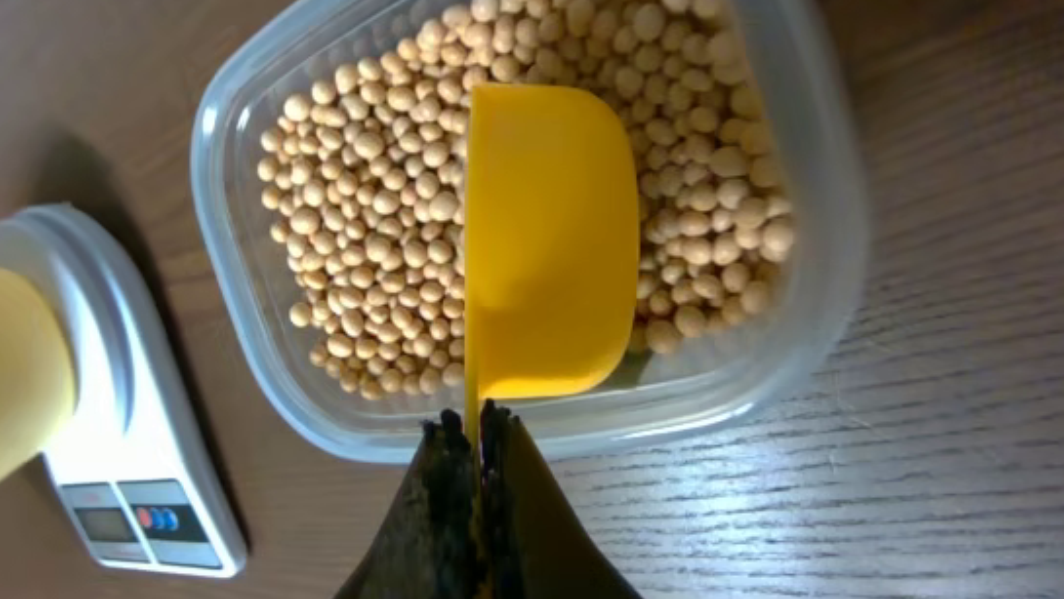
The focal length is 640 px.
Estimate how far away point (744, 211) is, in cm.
12.9
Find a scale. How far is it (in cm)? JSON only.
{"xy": [133, 477], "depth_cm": 34.6}
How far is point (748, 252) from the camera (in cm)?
13.5
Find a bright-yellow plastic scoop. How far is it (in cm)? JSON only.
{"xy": [553, 186], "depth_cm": 11.0}
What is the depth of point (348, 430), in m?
0.175
